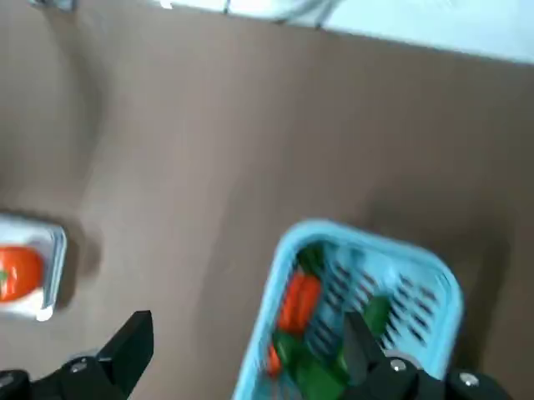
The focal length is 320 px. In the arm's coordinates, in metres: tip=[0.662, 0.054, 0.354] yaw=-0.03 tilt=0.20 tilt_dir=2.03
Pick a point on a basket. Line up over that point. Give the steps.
Basket: at (427, 303)
Where the gripper would land: (278, 262)
Gap right in the picture ≈ 0.173 m
Gap up in the picture ≈ -0.053 m
Picture right, in the arm's axes = (cos(yaw), sin(yaw)) = (cos(-0.03), sin(-0.03)) = (1.000, -0.030)
Picture up, in the arm's axes = (-sin(yaw), cos(yaw)) = (0.030, 1.000)
Move = gap right × picture right + gap up × picture up = 0.173 × (1.000, -0.030) + (-0.053) × (0.030, 1.000) = (0.171, -0.058) m
Target = tip + move = (0.662, 0.054) + (0.171, -0.058) = (0.833, -0.004) m
Distance to move = √(0.171² + (-0.058)²) = 0.181 m
Lined up already (within 0.02 m)? 0.181 ≥ 0.02, so no
